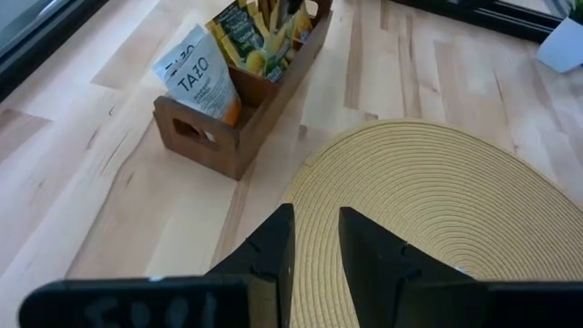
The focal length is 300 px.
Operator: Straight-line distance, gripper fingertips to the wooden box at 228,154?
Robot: approx 0.148 meters
